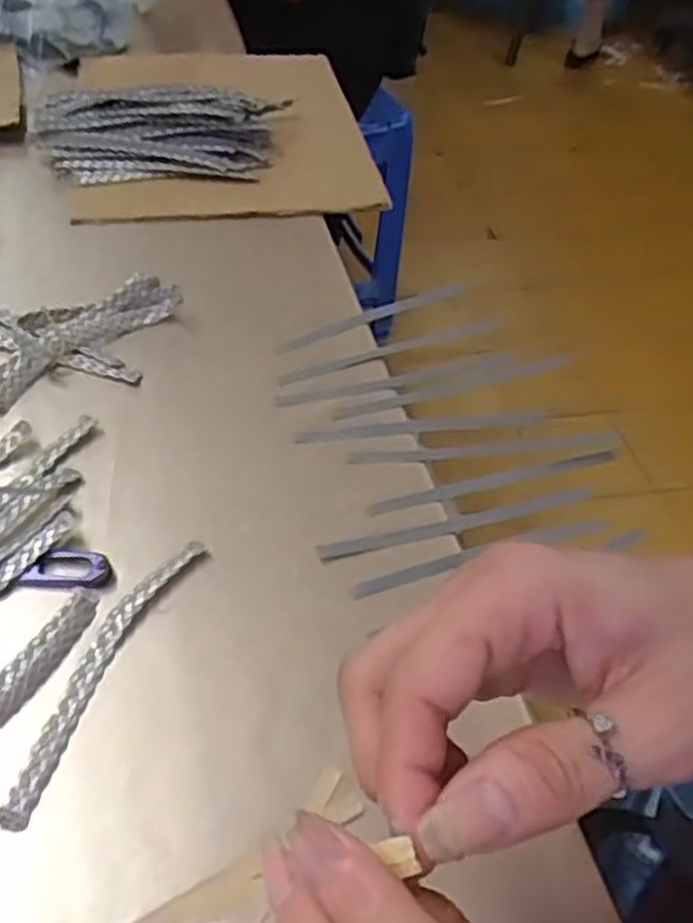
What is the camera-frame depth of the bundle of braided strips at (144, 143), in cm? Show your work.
Opposite edges: (30, 138), (273, 133)
Real span across the view ~ 21.2 cm
Span in pixels = sqrt((273 - 30)**2 + (138 - 133)**2) = 243 px
Focal length ~ 800 px
Distance = focal length * real span / span in pixels = 800 * 21.2 / 243 = 69.8 cm
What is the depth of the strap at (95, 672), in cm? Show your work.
Opposite edges: (190, 543), (1, 828)
Real span across the view ~ 17.3 cm
Span in pixels = sqrt((190 - 1)**2 + (828 - 543)**2) = 342 px
Distance = focal length * real span / span in pixels = 800 * 17.3 / 342 = 40.5 cm
